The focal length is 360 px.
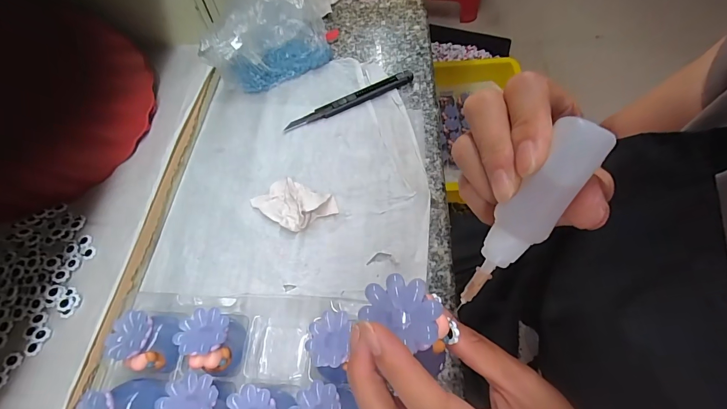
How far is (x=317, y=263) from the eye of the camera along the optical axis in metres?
0.322

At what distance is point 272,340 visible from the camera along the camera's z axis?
0.970 ft

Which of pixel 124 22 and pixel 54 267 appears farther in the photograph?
pixel 124 22

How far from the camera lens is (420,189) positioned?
0.360 meters

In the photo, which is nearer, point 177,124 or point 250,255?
point 250,255

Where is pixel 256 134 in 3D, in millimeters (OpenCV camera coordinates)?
(-121, -79, 405)

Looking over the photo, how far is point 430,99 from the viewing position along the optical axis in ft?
1.416

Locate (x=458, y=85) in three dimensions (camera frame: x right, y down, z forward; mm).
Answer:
(295, -371, 1119)

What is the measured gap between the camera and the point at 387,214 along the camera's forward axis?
0.347 m

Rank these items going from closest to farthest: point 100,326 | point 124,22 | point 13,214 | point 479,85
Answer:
point 100,326 → point 13,214 → point 124,22 → point 479,85

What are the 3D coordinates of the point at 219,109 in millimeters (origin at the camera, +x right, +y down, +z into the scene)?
(-175, -115, 436)

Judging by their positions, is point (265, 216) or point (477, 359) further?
point (265, 216)

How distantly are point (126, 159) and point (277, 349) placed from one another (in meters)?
0.257

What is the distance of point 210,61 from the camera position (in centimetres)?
33.8

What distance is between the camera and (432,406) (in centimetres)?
13.0

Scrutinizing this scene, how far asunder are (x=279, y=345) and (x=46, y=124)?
0.330 meters

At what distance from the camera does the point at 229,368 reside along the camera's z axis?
0.263 meters

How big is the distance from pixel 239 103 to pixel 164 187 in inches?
5.50

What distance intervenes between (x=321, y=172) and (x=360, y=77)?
15.2 cm

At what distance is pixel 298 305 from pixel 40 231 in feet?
0.847

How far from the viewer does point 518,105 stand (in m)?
0.147

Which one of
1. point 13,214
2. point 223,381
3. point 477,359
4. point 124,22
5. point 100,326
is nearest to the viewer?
point 477,359

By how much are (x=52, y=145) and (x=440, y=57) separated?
1.776 meters
